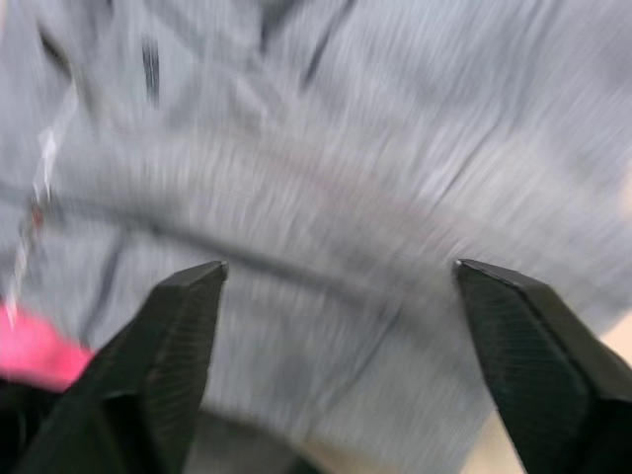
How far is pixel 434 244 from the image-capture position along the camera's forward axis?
0.361 feet

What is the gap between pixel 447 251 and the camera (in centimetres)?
10.9

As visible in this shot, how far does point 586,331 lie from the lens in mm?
65

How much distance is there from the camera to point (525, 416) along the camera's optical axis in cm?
7.1

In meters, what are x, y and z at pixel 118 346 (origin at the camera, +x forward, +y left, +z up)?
(0.064, 0.032, -0.018)

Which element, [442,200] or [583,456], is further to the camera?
[442,200]

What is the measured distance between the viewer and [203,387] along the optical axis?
0.274ft

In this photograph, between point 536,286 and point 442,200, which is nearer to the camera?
point 536,286

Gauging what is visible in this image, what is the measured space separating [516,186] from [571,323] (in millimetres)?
55

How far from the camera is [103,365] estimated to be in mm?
62

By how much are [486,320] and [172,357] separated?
6.6cm

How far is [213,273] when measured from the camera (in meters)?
0.094

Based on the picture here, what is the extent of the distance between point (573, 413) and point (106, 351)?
0.075 metres

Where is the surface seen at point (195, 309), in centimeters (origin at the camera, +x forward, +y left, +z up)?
(7.8, 2.3, -1.5)

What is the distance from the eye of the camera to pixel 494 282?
8.3 centimetres

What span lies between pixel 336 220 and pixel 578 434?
0.077 meters

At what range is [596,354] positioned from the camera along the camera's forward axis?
0.061 metres

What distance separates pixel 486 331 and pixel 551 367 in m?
0.022

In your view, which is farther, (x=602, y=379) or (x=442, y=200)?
(x=442, y=200)

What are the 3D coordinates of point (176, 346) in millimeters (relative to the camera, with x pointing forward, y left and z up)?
(68, 24, -19)
